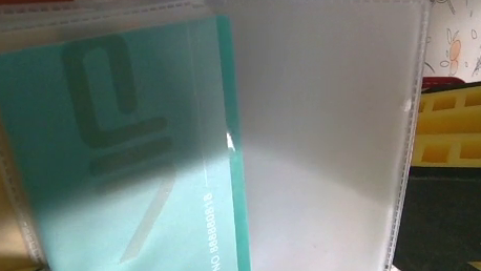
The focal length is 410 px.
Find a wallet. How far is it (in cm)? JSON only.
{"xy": [181, 139], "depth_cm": 9.5}
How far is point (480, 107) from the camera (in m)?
0.140
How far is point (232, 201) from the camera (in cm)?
11.1
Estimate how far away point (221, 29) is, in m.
0.093
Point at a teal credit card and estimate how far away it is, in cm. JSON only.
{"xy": [120, 122], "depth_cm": 8.5}
